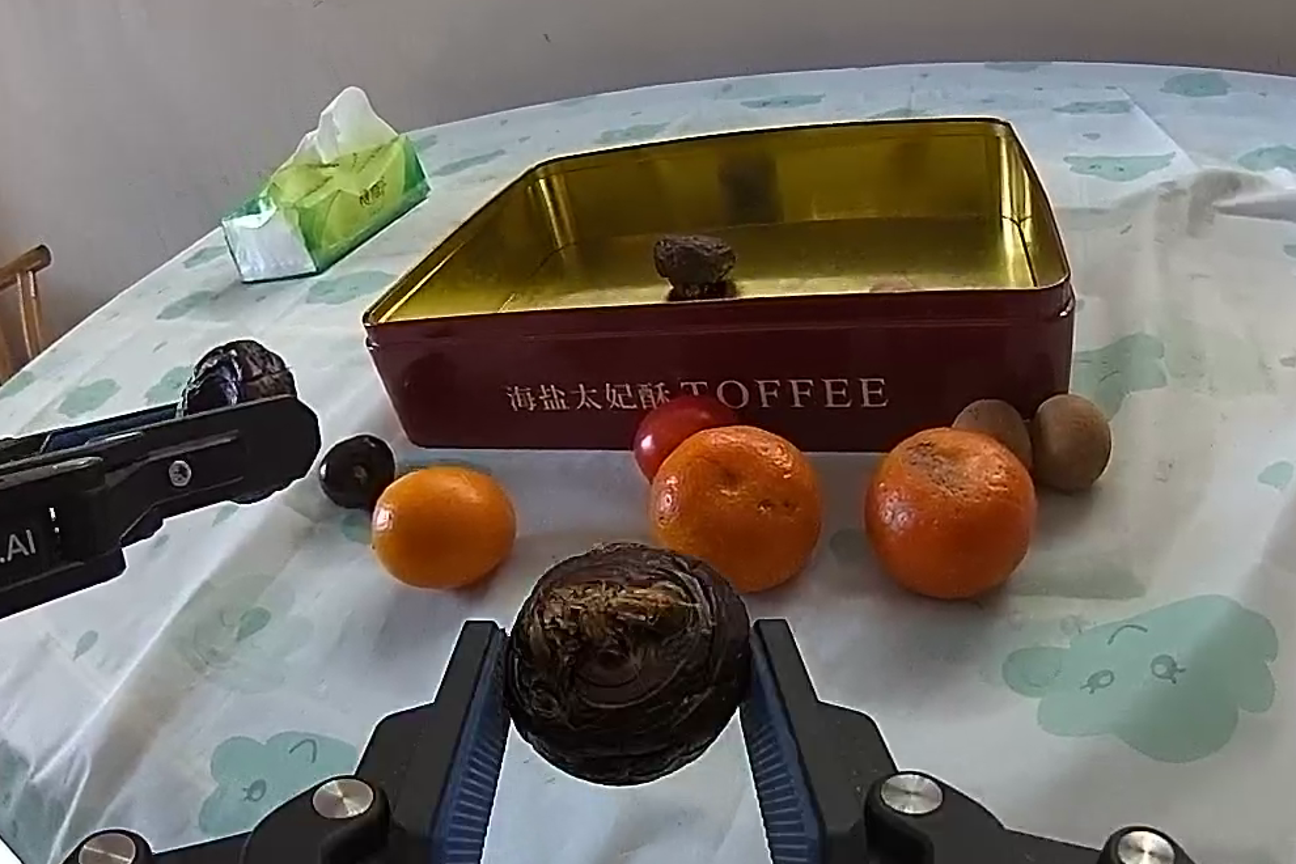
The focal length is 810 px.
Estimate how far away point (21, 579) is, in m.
0.091
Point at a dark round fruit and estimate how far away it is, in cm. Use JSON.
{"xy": [631, 661], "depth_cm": 10.6}
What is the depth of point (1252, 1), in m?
0.494
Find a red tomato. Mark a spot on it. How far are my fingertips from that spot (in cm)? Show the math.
Where the fingertips would meet: pixel (631, 660), depth ≈ 12.9 cm
Red tomato: pixel (653, 426), depth ≈ 23.0 cm
Ahead = object depth − fingertip depth = 23.0 − 12.9 = 10.1 cm
Right of the fingertips ≈ 0.7 cm
Down from the fingertips ≈ -4.0 cm
Distance = √(ahead² + right² + down²) = √(10.1² + 0.7² + (-4.0)²) = 10.9 cm
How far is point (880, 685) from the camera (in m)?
0.166
